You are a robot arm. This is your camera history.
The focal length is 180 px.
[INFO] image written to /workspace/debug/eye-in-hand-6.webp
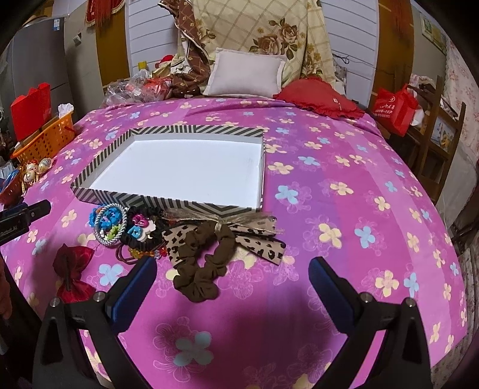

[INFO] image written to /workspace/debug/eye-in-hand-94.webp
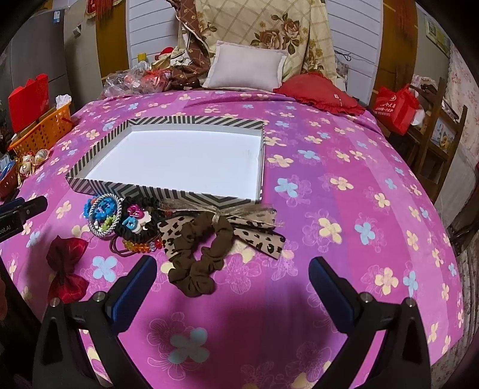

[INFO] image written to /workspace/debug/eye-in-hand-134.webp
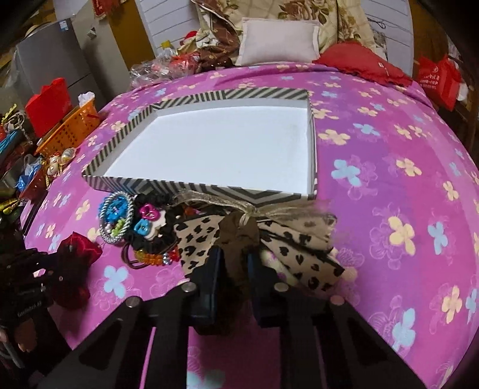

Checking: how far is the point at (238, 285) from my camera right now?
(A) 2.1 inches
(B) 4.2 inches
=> (B)
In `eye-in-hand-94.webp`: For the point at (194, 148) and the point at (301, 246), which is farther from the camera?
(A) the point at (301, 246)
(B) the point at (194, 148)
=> (B)
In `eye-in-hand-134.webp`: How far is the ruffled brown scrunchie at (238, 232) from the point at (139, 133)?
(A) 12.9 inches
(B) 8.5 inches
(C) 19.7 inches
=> (A)
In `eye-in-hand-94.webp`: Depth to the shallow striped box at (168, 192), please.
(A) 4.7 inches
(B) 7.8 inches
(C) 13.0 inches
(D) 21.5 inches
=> (B)
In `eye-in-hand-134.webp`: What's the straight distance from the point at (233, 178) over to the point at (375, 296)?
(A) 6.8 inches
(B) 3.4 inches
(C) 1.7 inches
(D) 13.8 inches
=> (A)
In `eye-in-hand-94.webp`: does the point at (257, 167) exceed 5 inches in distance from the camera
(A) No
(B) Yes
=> (B)
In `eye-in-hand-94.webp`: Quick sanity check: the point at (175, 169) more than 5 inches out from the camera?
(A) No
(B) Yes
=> (B)
